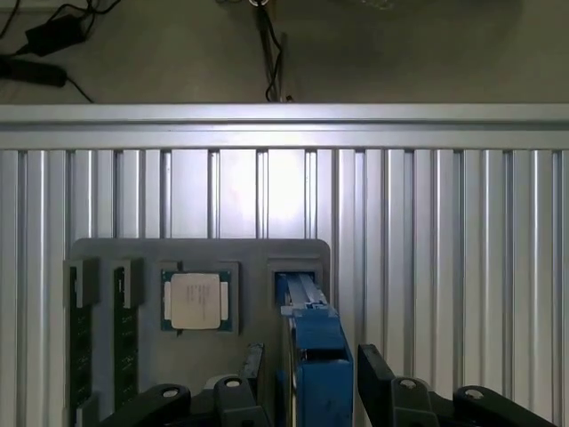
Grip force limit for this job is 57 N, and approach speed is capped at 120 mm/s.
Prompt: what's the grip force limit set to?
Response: 57 N

Prompt: In terms of distance from the camera, by what margin does the spot at pixel (x=212, y=308) exceed the spot at (x=316, y=360), in m?
Response: Around 0.137 m, I think.

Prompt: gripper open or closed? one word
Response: Open

Prompt: Estimate the distance between the camera and the spot at pixel (x=110, y=76). Answer in m.
Response: The camera is 1.134 m from the spot at pixel (x=110, y=76).

Prompt: Give me the range from the camera to the spot at pixel (x=187, y=90). Answer in m.
Response: 1.130 m, roughly.

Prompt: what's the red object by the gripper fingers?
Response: It's not red, it's a blue blocky part.

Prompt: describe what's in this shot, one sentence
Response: A grey fixture plate on a ribbed metal table holds a processor and green memory modules, with black gripper fingers at the bottom edge and cables on the floor behind.

